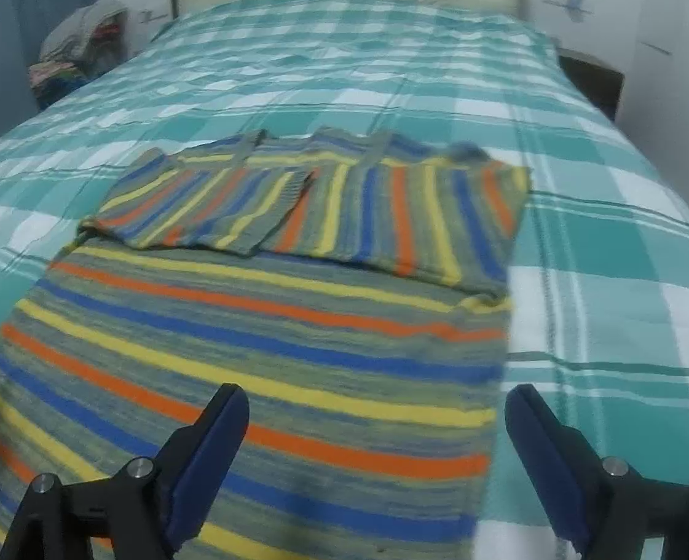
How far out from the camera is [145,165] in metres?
0.370

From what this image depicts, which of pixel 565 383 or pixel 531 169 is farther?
pixel 531 169

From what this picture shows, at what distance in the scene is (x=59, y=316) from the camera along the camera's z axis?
0.234 metres

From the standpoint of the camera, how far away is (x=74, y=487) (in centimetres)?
6.1

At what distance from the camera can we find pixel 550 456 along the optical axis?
7.3 centimetres

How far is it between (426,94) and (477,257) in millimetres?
373

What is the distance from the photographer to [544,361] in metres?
0.188

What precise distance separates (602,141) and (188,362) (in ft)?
1.651

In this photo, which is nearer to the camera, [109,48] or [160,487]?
[160,487]

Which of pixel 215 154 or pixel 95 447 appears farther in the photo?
pixel 215 154

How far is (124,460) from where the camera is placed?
15.8cm

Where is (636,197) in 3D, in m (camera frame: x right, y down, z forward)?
(0.286, -0.085, 0.289)

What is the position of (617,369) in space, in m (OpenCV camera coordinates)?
(0.157, 0.051, 0.175)

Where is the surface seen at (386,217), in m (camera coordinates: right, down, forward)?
(0.032, -0.048, 0.288)

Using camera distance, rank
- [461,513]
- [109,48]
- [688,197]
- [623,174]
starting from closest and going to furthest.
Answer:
[461,513]
[623,174]
[688,197]
[109,48]

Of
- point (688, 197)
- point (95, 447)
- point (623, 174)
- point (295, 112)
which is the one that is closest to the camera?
point (95, 447)

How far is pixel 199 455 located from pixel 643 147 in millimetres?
1803

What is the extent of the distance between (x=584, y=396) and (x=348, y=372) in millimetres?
129

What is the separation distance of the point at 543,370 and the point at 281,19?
149.6cm

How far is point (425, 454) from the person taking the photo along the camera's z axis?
0.157 meters

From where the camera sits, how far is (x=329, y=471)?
6.11 inches

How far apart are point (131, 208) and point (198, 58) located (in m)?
1.048

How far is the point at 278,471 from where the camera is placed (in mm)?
156
